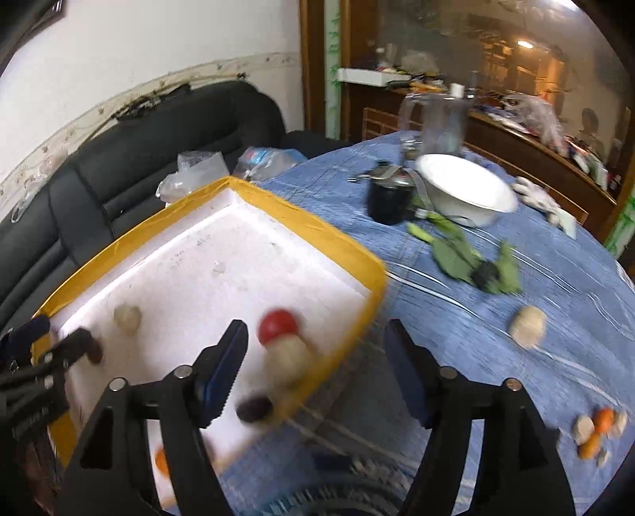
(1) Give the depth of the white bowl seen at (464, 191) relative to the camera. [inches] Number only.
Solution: 12.2
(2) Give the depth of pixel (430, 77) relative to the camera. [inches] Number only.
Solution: 28.4
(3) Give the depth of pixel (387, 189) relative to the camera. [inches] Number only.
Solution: 9.8
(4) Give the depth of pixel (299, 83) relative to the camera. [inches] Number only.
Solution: 46.4
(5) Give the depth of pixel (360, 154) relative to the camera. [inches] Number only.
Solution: 15.7
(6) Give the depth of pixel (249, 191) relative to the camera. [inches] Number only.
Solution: 10.4
